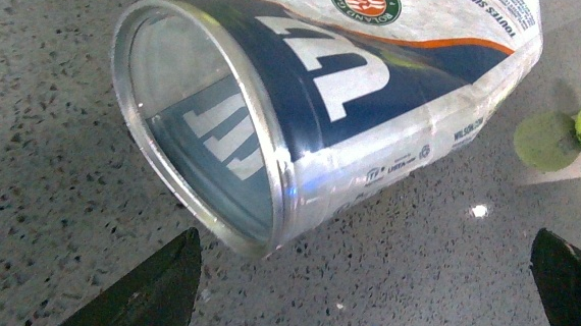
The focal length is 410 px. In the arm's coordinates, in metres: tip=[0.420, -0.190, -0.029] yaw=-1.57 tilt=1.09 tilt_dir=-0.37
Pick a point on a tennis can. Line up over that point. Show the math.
Tennis can: at (277, 107)
Where the gripper would land: (245, 280)
Error right in the picture ≈ -0.031 m, after correcting for the viewing angle (in raw pixels, the point is right of the landing spot)
Error up in the picture ≈ 0.023 m
Picture right, in the arm's axes = (cos(yaw), sin(yaw)) = (cos(-1.57), sin(-1.57)) = (0.001, -1.000)
Picture up, in the arm's axes = (-sin(yaw), cos(yaw)) = (1.000, 0.001)
Move = error right × picture right + error up × picture up = -0.031 × (0.001, -1.000) + 0.023 × (1.000, 0.001) = (0.023, 0.031) m
New position = tip + move = (0.420, -0.190) + (0.023, 0.031) = (0.443, -0.159) m
Length of the move = √(0.023² + 0.031²) = 0.039 m
Lined up before moving (within 0.02 m)? 0.039 ≥ 0.02, so no
